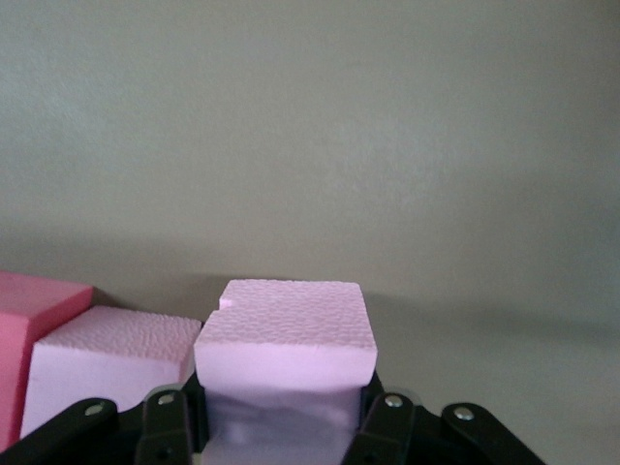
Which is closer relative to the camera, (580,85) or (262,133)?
(262,133)

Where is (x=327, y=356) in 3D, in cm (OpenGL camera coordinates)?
(0.5, -3.8, -11.9)

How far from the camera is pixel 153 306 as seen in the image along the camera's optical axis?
0.702 feet

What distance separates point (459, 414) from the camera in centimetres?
10.6

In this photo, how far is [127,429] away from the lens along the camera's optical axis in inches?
4.19

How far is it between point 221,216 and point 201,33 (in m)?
0.102

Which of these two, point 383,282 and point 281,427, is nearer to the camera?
point 281,427

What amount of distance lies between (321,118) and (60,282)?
0.564 ft

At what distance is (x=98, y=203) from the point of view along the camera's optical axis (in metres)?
0.206

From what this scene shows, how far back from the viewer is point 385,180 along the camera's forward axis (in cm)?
22.6

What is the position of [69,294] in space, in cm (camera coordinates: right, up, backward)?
(-12.2, -2.9, -18.6)

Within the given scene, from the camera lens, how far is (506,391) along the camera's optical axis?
0.812 feet

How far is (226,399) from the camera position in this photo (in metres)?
0.122

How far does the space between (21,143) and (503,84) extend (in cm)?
27.9

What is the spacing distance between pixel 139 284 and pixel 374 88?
177mm

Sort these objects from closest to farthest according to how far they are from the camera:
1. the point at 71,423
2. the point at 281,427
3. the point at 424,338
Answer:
the point at 71,423
the point at 281,427
the point at 424,338

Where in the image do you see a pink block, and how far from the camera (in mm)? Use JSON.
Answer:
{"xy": [286, 334], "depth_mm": 124}

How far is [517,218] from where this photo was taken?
239 mm
